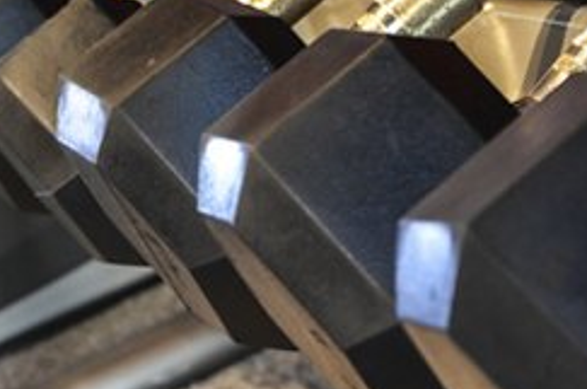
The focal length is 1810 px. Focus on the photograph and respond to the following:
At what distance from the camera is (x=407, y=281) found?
0.41m

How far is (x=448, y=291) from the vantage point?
15.3 inches

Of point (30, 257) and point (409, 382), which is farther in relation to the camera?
point (30, 257)

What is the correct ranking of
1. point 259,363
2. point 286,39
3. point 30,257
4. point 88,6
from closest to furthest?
point 286,39 < point 88,6 < point 259,363 < point 30,257

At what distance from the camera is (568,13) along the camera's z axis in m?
0.73

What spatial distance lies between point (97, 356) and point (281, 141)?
0.68 metres

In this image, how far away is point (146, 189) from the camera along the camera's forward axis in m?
0.66

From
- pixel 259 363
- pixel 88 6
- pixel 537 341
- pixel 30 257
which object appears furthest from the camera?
pixel 30 257

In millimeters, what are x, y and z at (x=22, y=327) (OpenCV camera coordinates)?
(-202, 99, 1394)

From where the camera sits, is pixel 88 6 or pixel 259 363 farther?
pixel 259 363

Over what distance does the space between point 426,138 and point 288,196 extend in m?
0.04

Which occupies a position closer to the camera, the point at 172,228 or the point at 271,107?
the point at 271,107

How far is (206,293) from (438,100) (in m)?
0.23

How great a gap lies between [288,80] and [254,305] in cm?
19

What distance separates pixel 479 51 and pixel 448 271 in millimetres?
401

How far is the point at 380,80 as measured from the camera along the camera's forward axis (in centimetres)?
50

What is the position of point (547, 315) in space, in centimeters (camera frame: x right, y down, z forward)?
(5, 2, 37)

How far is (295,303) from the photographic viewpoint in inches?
20.8

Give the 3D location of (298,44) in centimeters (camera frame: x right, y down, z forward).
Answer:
(0, -5, 65)

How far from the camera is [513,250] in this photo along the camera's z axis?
0.37m

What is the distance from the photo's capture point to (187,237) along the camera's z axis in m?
0.67

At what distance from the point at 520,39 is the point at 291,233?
0.89ft

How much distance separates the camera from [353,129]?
498mm
